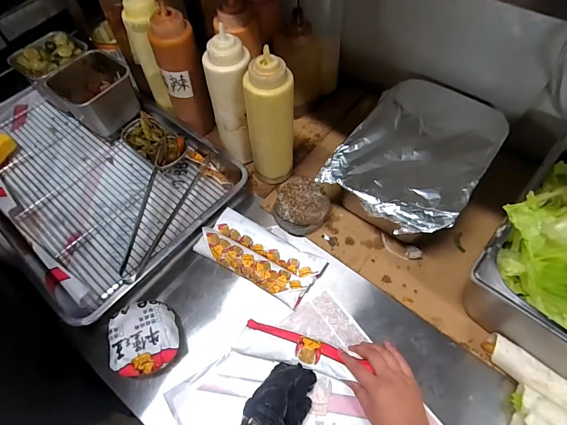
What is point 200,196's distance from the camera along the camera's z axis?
668 millimetres

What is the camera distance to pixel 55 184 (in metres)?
0.682

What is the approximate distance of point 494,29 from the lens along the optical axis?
0.618 m

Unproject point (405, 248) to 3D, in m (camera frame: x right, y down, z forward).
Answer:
(0.212, 0.063, 0.609)

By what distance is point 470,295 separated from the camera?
1.833 feet

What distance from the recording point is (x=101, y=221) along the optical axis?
2.099ft

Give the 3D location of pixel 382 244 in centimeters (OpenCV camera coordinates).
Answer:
(17.4, 5.6, 61.9)

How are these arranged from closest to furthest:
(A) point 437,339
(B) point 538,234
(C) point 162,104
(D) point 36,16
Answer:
(B) point 538,234, (A) point 437,339, (C) point 162,104, (D) point 36,16

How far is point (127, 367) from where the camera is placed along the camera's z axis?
483 mm

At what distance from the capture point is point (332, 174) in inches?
22.53

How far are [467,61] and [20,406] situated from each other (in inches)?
37.74

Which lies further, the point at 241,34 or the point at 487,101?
the point at 487,101

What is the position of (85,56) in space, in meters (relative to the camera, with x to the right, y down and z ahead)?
(-0.416, -0.327, 0.714)

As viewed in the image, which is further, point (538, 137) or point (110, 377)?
point (538, 137)

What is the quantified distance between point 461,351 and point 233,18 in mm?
638

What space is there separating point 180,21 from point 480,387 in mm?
731

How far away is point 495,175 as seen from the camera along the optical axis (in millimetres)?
666

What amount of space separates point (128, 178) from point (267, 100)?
36.1 centimetres

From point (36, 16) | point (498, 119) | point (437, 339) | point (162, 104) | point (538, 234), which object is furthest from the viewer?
point (36, 16)

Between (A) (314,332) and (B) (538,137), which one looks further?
(B) (538,137)

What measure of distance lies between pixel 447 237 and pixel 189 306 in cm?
46.6

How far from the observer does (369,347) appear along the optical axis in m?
0.504

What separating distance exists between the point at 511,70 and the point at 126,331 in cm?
77.3
